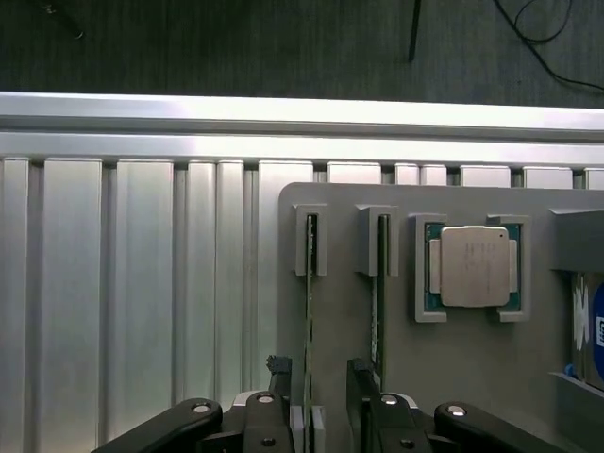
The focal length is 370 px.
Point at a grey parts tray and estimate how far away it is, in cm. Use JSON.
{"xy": [487, 358], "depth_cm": 21.1}
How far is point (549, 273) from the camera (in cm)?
21.5
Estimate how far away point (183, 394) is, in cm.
20.8
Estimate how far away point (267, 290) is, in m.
0.209
